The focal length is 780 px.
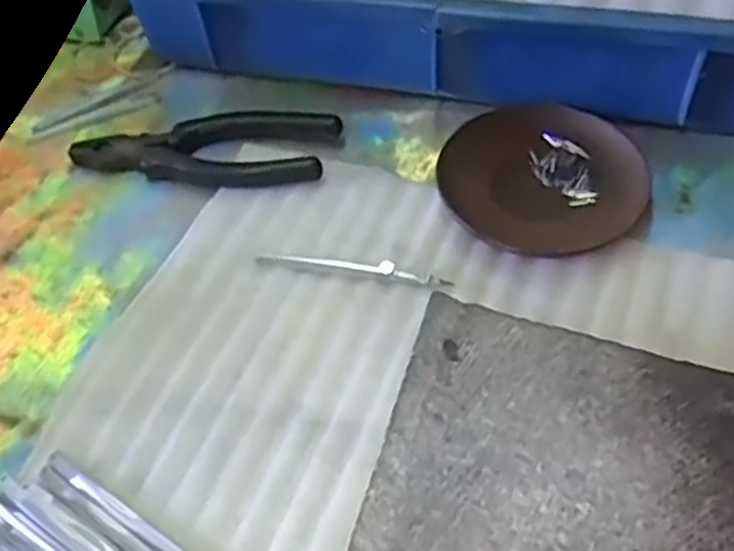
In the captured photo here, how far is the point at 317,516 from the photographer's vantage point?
0.35m

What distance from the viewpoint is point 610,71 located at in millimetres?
447

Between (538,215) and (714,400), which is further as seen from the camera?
(538,215)

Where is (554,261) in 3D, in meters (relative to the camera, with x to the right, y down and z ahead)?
(0.099, -0.007, 0.411)

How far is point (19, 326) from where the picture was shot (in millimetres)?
425

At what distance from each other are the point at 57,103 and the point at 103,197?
10.9cm

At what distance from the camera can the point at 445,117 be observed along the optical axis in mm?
504

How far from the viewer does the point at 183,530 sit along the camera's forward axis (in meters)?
0.35

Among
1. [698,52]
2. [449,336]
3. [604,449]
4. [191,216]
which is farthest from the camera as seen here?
[191,216]

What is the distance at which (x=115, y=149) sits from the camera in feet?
1.60

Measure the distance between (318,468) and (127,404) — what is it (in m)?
0.10

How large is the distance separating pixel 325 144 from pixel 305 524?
0.790ft

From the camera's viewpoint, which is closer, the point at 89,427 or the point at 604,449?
the point at 604,449

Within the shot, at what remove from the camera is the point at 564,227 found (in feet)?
1.42

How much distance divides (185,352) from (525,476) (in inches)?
7.57

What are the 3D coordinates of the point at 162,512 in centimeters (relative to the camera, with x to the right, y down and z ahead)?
(-9.2, 10.7, 35.1)

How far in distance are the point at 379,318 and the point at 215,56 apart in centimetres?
22.4

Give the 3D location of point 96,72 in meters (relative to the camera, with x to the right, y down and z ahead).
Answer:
(-0.191, -0.143, 0.550)

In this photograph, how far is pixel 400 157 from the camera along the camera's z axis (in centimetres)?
49.6

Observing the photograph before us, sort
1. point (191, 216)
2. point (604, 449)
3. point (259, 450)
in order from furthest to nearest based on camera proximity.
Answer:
point (191, 216) > point (259, 450) > point (604, 449)

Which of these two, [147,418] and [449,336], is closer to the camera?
[449,336]

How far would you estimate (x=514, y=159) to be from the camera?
46.6 centimetres

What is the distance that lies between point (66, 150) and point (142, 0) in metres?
0.11
